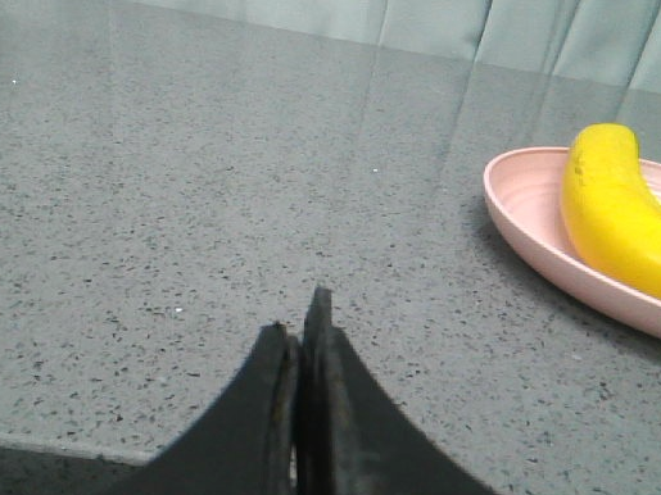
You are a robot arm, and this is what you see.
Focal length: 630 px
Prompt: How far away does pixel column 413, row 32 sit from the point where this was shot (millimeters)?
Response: roughly 734 mm

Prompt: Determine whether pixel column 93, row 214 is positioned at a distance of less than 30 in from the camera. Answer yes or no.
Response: yes

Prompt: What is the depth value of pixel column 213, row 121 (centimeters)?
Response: roughly 42.4 cm

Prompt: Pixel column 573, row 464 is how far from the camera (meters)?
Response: roughly 0.207 m

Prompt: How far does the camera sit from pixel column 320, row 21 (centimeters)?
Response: roughly 73.0 cm

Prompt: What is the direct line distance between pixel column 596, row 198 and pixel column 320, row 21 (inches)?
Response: roughly 19.9 in

